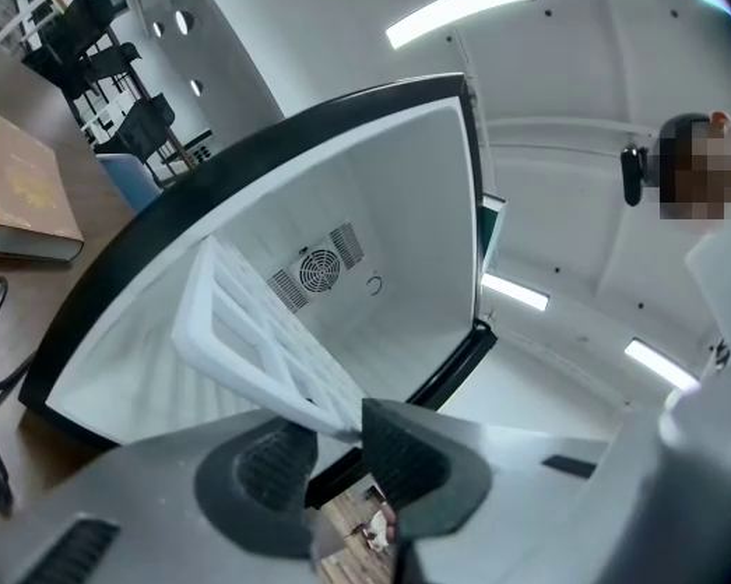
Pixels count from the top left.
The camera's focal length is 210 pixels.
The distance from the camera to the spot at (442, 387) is 13.8 in.
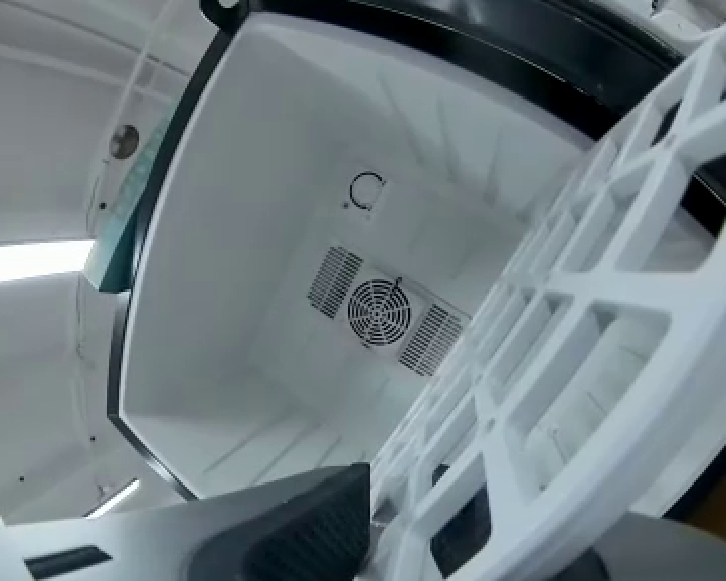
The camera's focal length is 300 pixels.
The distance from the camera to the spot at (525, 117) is 5.0 in.
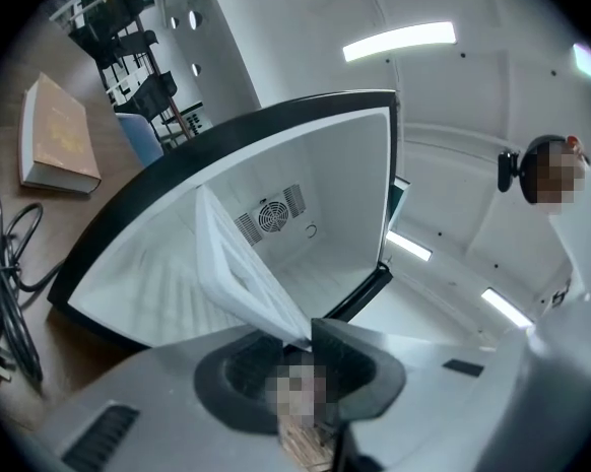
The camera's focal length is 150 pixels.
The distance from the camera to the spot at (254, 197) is 13.1 in.
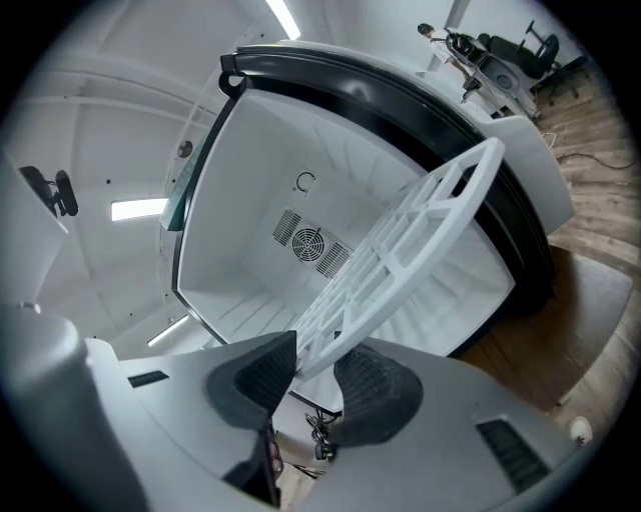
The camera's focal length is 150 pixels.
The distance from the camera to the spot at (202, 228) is 8.7 in.
